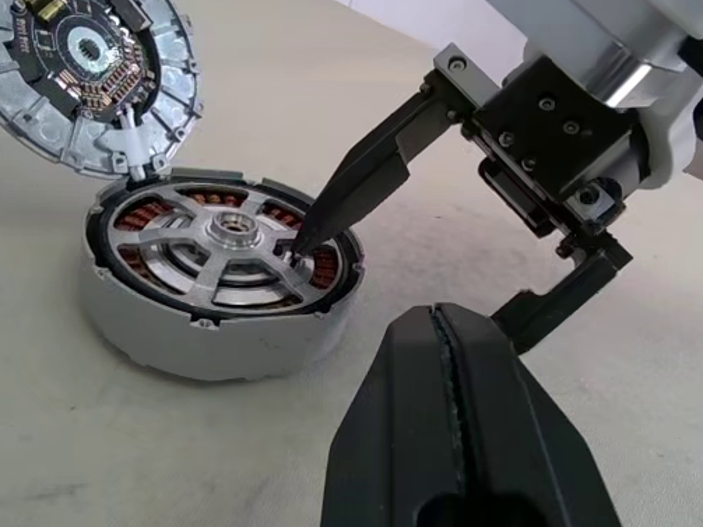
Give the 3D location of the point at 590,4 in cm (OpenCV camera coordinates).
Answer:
(4.0, -4.3, 8.9)

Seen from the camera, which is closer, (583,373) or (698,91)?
(698,91)

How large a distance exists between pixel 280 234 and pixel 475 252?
12.5 centimetres

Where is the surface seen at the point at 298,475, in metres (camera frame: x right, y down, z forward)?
(-0.015, 0.060, 0.154)

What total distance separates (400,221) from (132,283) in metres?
0.16

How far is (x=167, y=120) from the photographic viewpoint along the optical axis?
21.6cm

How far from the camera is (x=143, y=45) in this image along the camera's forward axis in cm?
21.4

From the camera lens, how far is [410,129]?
185mm

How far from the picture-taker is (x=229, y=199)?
0.722 ft

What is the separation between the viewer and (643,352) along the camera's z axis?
0.25 m

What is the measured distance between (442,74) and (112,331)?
0.421 feet

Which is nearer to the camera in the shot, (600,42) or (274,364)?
(600,42)

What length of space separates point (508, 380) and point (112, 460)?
11.6cm

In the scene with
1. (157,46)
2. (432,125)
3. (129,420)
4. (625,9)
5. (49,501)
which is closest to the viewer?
(625,9)

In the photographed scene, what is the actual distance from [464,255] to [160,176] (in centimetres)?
15.3

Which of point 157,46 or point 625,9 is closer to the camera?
point 625,9

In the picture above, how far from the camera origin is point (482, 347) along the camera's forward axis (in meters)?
0.07

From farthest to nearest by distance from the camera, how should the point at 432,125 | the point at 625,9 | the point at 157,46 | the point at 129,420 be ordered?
the point at 157,46 > the point at 432,125 > the point at 129,420 > the point at 625,9

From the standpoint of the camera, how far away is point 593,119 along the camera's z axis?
0.15m

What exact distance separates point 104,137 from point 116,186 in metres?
0.02

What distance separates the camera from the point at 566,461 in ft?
0.20

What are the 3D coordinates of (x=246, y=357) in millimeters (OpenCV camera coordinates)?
(-31, 28, 163)

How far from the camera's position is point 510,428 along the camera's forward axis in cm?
6.2
